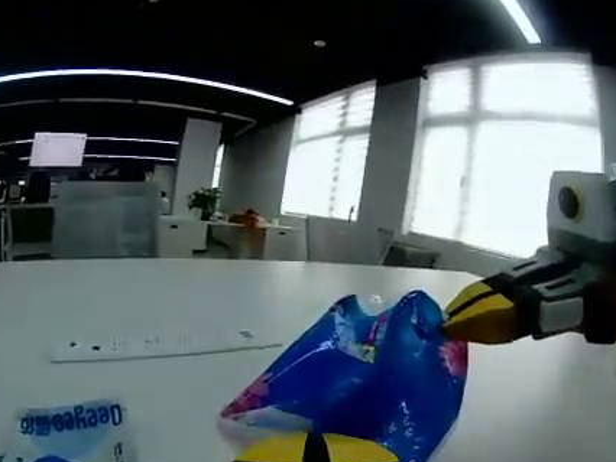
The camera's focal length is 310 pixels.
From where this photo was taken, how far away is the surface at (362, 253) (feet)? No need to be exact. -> 6 feet
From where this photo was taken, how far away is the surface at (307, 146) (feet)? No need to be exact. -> 15 feet
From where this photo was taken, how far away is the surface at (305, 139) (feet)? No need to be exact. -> 15 feet
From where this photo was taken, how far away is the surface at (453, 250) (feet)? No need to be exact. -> 7 feet
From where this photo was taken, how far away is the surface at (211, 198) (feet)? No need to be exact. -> 12 feet
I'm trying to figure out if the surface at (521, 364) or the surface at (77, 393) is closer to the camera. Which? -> the surface at (77, 393)
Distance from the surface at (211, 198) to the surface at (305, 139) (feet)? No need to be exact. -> 6 feet
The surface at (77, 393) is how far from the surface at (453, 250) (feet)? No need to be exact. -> 8 feet
